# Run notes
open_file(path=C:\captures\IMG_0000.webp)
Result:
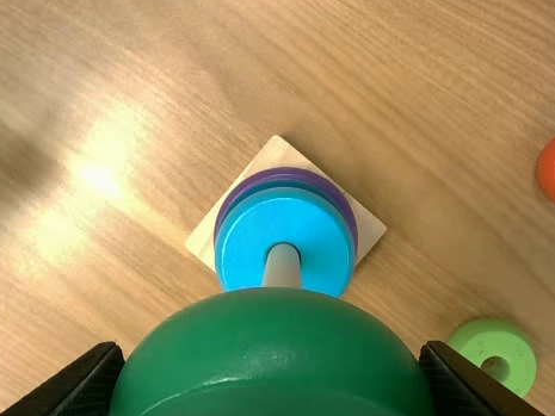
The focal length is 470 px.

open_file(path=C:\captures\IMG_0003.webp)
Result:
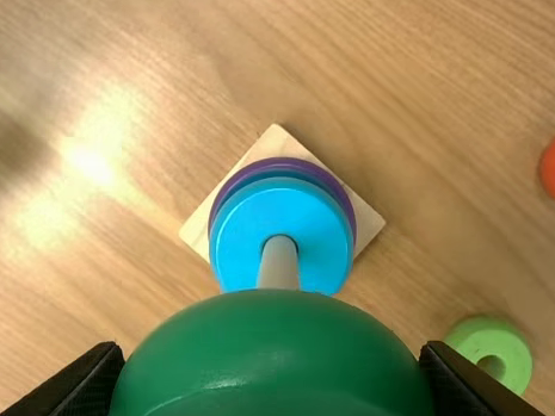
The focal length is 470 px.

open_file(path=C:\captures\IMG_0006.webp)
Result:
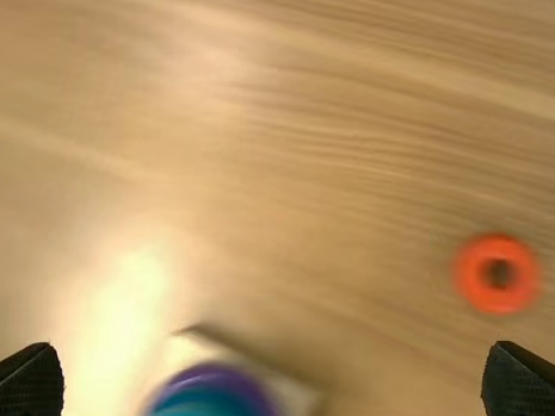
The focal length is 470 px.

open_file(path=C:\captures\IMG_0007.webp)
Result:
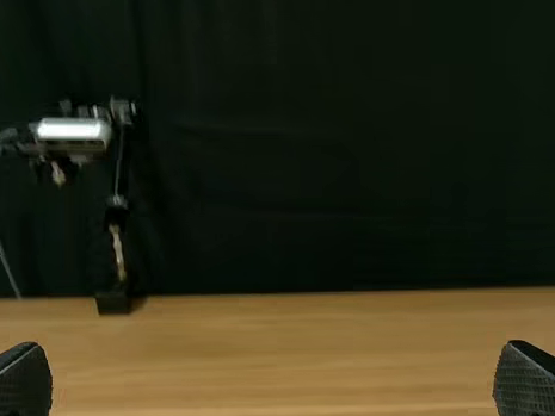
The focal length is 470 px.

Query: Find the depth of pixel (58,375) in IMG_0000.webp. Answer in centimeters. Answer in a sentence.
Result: The range from the camera to pixel (58,375) in IMG_0000.webp is 7.6 cm.
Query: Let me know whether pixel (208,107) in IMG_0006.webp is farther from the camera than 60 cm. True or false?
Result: False
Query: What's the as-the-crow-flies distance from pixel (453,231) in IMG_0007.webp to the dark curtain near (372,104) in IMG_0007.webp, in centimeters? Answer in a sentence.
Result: The distance from pixel (453,231) in IMG_0007.webp to the dark curtain near (372,104) in IMG_0007.webp is 24.4 cm.
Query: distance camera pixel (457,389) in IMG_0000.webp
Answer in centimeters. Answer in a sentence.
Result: Looking through the camera, pixel (457,389) in IMG_0000.webp is about 7.7 cm away.
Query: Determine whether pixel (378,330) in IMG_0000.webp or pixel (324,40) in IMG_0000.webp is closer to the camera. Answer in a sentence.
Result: Checking pixel (378,330) in IMG_0000.webp against pixel (324,40) in IMG_0000.webp, the one with less depth is pixel (378,330) in IMG_0000.webp.
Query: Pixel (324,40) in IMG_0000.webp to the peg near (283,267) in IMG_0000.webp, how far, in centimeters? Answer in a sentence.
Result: The vector from pixel (324,40) in IMG_0000.webp to the peg near (283,267) in IMG_0000.webp has a length of 15.8 cm.
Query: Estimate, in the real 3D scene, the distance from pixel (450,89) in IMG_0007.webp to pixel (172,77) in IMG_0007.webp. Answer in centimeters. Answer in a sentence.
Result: The segment joining pixel (450,89) in IMG_0007.webp and pixel (172,77) in IMG_0007.webp has a length of 40.8 cm.
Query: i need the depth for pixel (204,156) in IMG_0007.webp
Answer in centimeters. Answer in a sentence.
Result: From the lens, pixel (204,156) in IMG_0007.webp is about 71.4 cm away.
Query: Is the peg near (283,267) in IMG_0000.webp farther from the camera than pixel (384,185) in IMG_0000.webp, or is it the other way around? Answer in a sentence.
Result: Comparing pixel (384,185) in IMG_0000.webp and the peg near (283,267) in IMG_0000.webp, the more distant object is pixel (384,185) in IMG_0000.webp.
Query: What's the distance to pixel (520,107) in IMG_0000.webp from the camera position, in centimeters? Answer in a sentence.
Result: The camera sees pixel (520,107) in IMG_0000.webp at a depth of 27.5 cm.
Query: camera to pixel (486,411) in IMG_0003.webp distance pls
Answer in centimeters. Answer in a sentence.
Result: The z-distance from the camera to pixel (486,411) in IMG_0003.webp is 6.7 cm.
